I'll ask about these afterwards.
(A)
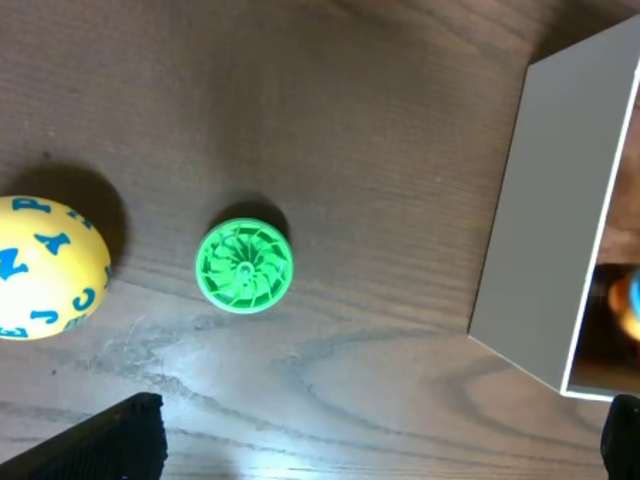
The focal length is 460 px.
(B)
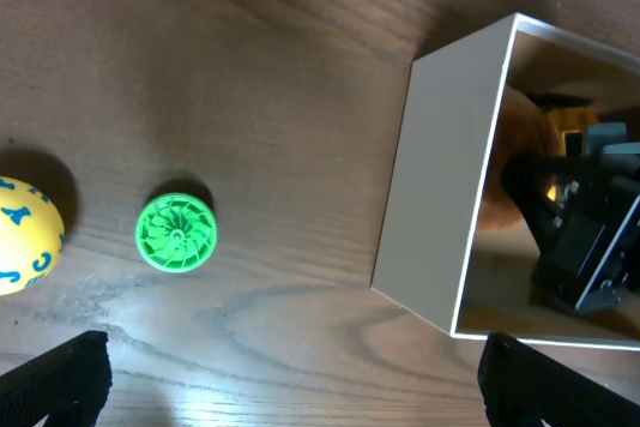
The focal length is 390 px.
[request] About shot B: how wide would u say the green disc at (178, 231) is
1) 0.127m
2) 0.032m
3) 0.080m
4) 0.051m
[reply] 4)
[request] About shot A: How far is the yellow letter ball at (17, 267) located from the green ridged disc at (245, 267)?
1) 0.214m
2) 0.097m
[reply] 2)
